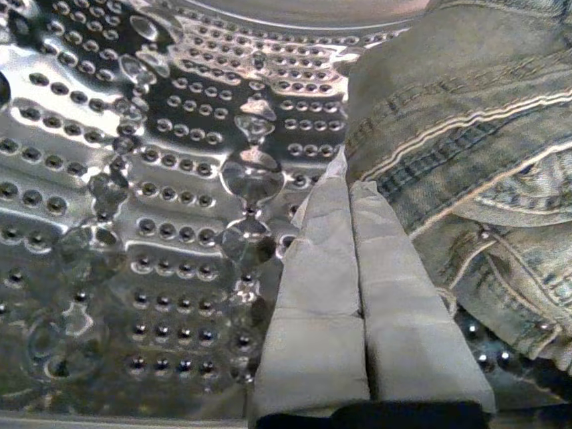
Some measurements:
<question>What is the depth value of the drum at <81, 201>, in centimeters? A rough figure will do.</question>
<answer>25 cm</answer>
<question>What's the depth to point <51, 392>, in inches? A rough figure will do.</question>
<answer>8 in</answer>
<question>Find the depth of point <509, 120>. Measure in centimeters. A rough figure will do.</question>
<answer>14 cm</answer>
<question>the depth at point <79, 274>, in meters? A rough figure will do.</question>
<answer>0.23 m</answer>
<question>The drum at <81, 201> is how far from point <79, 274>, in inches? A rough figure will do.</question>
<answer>2 in</answer>
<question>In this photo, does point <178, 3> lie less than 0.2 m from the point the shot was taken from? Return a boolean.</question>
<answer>False</answer>
